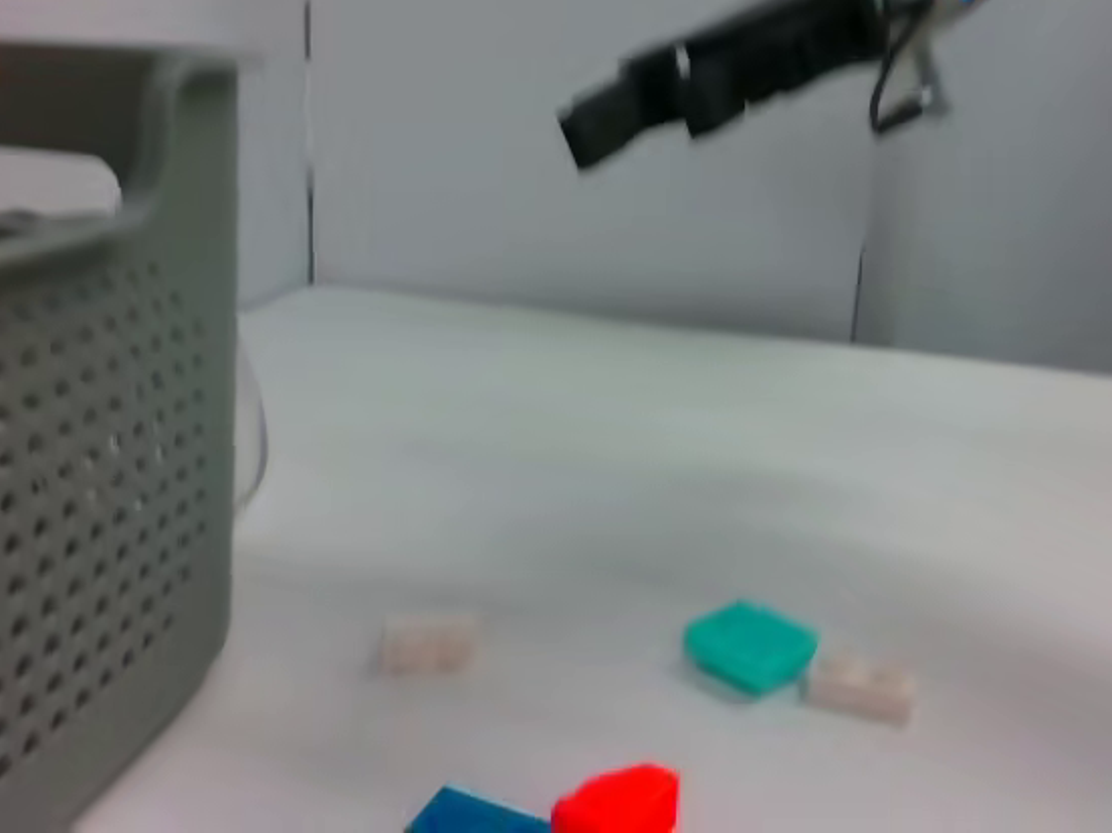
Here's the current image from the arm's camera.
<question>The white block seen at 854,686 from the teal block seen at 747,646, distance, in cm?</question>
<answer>3.5</answer>
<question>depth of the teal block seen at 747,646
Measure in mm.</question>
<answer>398</answer>
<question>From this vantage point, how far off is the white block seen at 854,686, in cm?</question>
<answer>38.2</answer>
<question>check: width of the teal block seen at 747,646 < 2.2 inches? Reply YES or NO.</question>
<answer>YES.</answer>
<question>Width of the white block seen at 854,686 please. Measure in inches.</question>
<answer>0.7</answer>
